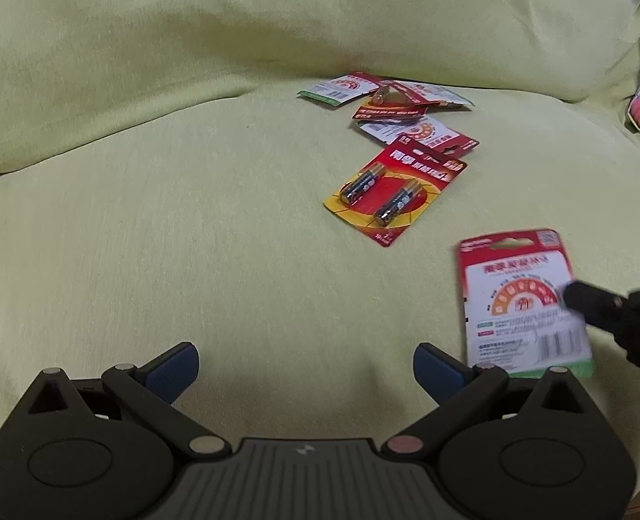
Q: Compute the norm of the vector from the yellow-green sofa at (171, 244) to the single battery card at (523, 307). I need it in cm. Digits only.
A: 24.6
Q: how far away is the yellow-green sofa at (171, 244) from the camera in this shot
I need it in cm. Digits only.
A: 23.4
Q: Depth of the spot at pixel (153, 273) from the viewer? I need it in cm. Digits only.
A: 21.6
